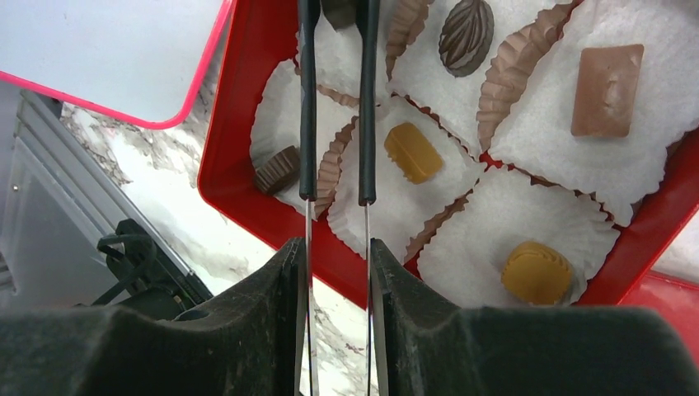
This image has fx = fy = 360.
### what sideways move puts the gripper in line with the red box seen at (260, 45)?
0.043 meters left

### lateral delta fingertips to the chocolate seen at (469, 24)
0.061 meters right

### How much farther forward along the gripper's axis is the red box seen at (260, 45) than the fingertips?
0.104 meters

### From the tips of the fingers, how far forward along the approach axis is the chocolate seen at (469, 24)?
0.089 meters

